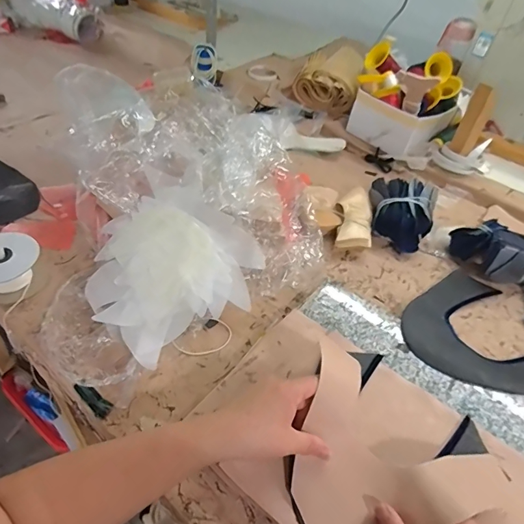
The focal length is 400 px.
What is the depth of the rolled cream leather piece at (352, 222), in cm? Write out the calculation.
Opposite edges: (354, 188), (352, 248)
Physical size ≈ 10.5 cm
Size in the image = √((354 - 352)² + (248 - 188)²) = 60 px
Depth = focal length · physical size / size in the image = 400 · 10.5 / 60 = 70.0 cm
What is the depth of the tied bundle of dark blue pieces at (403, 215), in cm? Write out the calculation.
Opposite edges: (402, 179), (402, 253)
Physical size ≈ 13.0 cm
Size in the image = 253 - 179 = 74 px
Depth = focal length · physical size / size in the image = 400 · 13.0 / 74 = 70.3 cm
